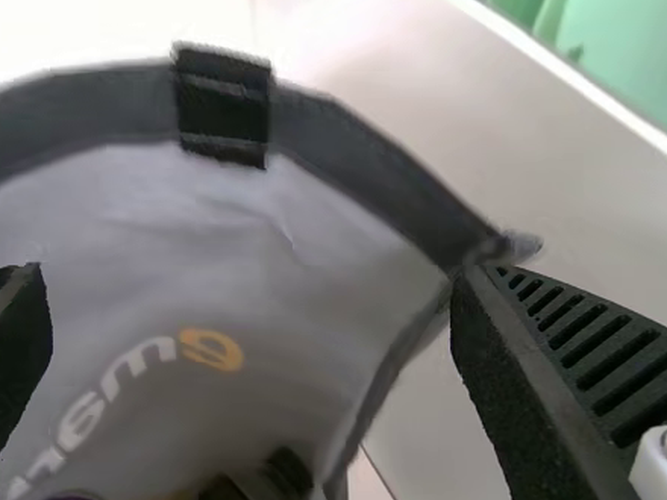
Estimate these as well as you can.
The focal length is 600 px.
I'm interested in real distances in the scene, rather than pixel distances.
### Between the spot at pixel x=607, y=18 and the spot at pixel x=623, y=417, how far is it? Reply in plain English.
It comes to 0.723 m.

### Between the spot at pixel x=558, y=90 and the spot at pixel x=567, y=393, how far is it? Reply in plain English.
It comes to 0.162 m.

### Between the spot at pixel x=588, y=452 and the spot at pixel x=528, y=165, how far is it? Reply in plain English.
It comes to 0.185 m.

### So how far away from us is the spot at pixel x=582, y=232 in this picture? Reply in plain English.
0.231 m.

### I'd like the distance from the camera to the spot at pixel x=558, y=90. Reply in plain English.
Depth: 0.214 m.

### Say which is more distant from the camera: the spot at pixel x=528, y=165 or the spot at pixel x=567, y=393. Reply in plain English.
The spot at pixel x=528, y=165 is more distant.

